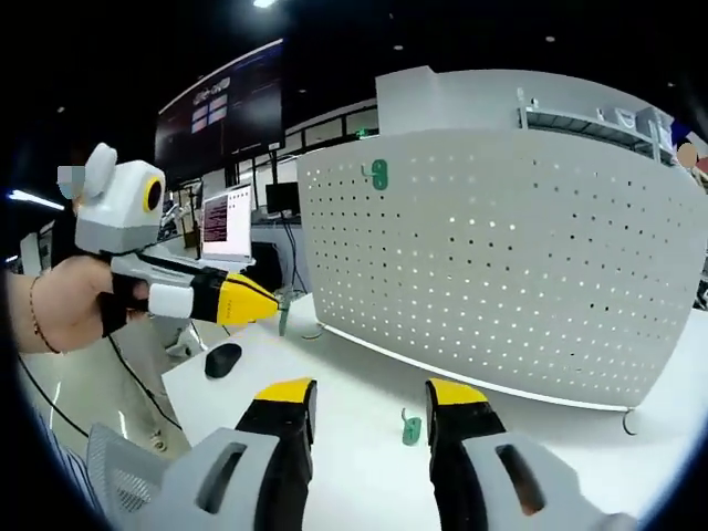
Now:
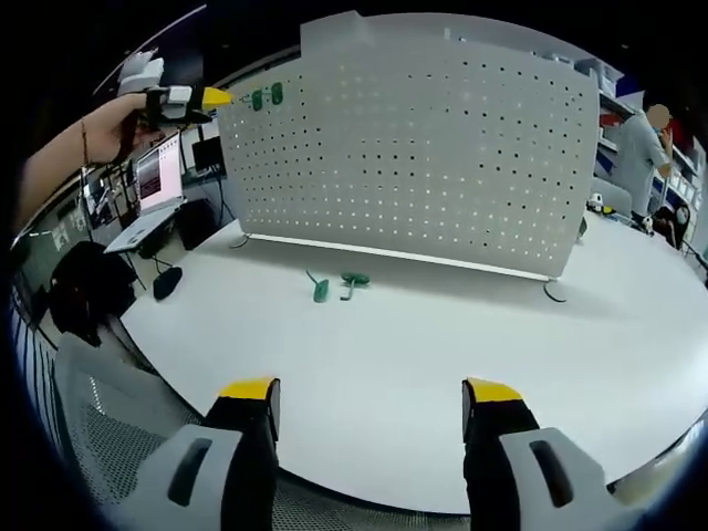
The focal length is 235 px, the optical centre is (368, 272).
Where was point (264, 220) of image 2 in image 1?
[343, 315]
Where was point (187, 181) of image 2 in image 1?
[256, 222]
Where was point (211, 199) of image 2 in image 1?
[280, 247]
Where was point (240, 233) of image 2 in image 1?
[314, 321]
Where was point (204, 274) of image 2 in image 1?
[266, 364]
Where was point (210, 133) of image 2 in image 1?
[286, 175]
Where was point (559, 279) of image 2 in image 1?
[637, 408]
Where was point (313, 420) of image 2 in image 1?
out of view
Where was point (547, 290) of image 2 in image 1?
[624, 421]
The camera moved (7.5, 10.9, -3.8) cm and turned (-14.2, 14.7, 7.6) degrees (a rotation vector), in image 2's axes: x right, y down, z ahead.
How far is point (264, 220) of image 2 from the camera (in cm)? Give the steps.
In image 1: (343, 315)
Lens distortion: too large to triangulate
Depth by eye ≈ 48.8 cm
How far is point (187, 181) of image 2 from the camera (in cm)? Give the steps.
In image 1: (256, 222)
Lens distortion: too large to triangulate
Depth by eye ≈ 209.7 cm
